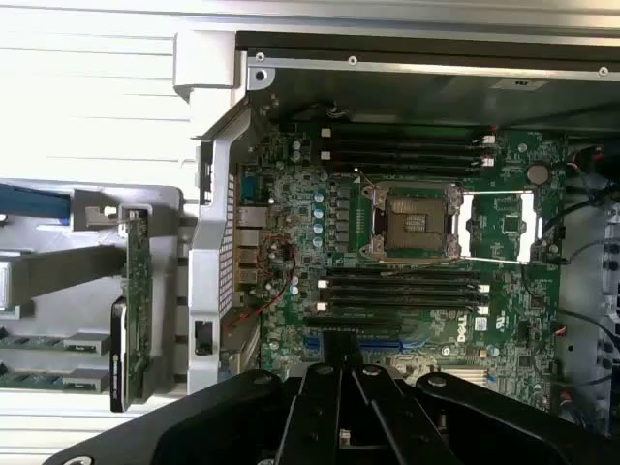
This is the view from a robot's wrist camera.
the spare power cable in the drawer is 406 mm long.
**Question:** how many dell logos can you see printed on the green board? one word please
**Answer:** one

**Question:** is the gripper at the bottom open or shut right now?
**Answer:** it looks closed

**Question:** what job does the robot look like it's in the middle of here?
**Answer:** it looks like it's working on assembling or servicing the inside of a dell computer.

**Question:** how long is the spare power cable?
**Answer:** the spare power cable is 406 mm long.

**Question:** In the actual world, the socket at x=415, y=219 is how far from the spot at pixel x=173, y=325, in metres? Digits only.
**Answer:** 0.257

